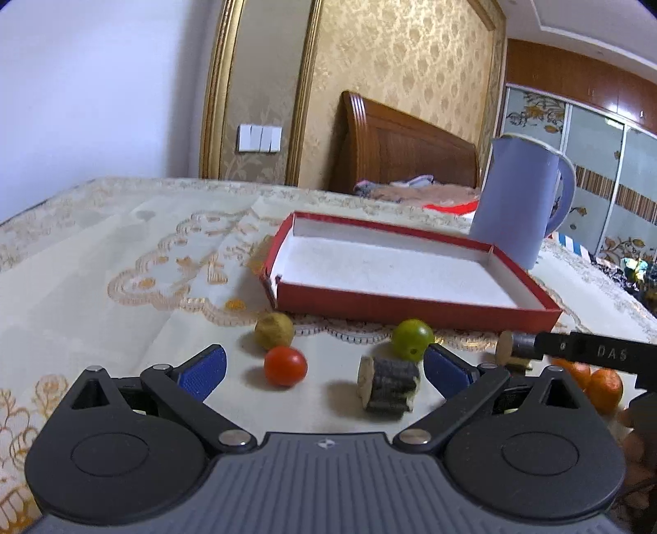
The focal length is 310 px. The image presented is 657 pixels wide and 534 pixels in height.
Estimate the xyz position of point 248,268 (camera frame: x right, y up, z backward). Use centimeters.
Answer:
(-8.3, 0.5, -32.7)

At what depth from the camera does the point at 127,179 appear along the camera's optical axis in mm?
647

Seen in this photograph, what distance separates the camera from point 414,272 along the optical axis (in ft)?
1.244

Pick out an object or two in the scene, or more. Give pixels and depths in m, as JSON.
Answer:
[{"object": "tall lavender kettle", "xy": [517, 205], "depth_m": 0.456}, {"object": "brownish round fruit", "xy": [274, 330], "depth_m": 0.212}, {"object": "red tomato", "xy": [285, 365], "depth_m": 0.184}, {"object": "green fruit", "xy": [412, 339], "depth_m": 0.221}, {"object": "wooden bed headboard", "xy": [403, 148], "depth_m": 1.529}]

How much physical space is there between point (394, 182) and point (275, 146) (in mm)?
707

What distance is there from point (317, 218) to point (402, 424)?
305 millimetres

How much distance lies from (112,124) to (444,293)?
3.172ft

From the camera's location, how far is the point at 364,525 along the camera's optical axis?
0.121 feet

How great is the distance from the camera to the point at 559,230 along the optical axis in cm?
284.2

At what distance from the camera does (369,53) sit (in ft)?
3.989

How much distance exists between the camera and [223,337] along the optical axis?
22.3 centimetres

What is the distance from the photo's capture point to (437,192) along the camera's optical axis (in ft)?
4.950

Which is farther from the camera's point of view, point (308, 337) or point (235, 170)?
point (235, 170)

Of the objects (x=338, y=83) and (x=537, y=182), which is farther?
(x=338, y=83)

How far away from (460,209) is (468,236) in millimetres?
981

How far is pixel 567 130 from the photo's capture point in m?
2.453

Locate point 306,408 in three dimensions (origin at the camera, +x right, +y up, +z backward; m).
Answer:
(-0.012, -0.084, -0.178)

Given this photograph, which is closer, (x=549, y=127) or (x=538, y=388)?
(x=538, y=388)
